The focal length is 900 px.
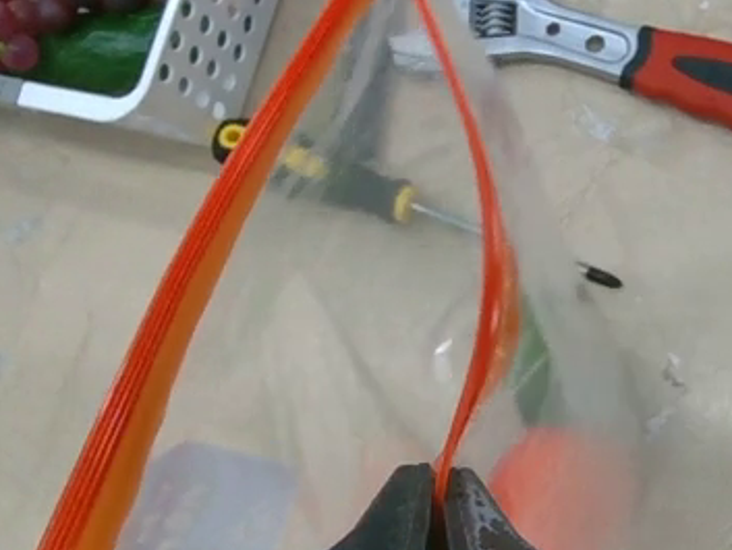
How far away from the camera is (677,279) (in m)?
0.364

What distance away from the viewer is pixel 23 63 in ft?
1.455

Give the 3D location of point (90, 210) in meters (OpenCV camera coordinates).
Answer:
(-0.143, -0.034, 0.484)

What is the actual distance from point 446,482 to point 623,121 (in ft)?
0.954

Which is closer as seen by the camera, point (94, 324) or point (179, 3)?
point (179, 3)

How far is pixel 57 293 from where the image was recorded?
1.580ft

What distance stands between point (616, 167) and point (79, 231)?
0.277 meters

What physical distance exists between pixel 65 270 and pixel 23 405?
0.234ft

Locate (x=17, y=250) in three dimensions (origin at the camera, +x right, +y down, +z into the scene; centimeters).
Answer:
(-18.4, -1.3, 49.6)

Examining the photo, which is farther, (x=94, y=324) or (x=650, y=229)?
(x=94, y=324)

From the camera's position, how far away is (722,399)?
0.348m

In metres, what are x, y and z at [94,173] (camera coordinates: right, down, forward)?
(-0.141, -0.054, 0.486)

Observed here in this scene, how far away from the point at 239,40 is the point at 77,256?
143 millimetres

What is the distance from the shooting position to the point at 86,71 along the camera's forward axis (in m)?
0.449

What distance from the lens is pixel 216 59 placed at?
42.2cm

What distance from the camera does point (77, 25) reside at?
1.483 feet

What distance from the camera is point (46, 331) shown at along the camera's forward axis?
0.479 meters

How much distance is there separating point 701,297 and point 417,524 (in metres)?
0.282

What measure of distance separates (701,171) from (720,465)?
0.398 ft

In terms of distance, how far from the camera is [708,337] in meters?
0.355
